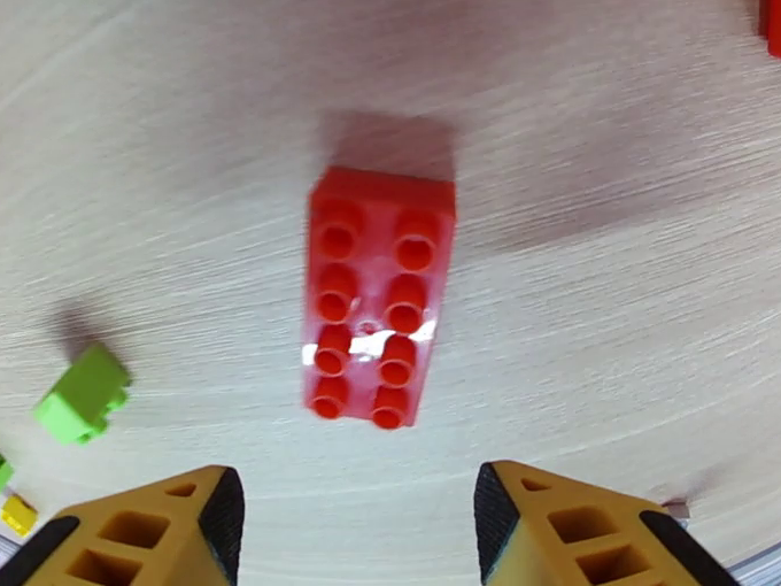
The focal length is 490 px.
Q1. How should the jaws travel relative to themselves to get to the red lego at (379, 228)? Answer in cm. Format: JSON Use signs: + is right and down and forward.
A1. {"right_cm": 0.4, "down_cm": -4.3, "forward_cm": 3.4}

Q2. Tell me how much farther the gripper must advance to line up with the green lego at (72, 409). Answer in cm. Format: JSON
A2. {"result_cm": 4.2}

Q3. Determine the left-right offset of the green lego at (72, 409) from the fingertips. Answer in cm. Format: JSON Use signs: + is right.
A3. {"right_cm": -9.9}

